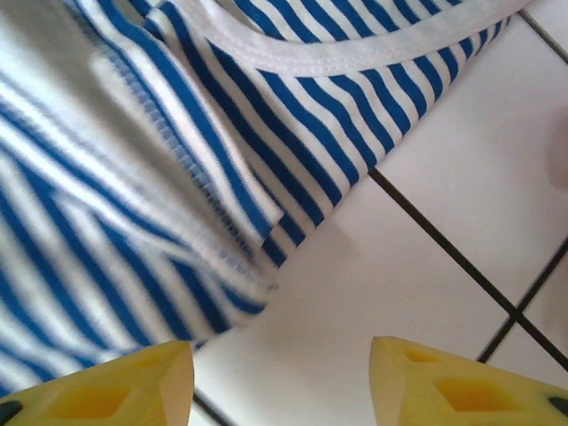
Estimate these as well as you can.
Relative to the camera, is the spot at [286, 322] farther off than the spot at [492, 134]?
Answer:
no
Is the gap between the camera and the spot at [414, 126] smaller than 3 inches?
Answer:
no
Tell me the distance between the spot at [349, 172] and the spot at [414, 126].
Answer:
1.3 inches
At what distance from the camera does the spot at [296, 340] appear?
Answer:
5.5 inches
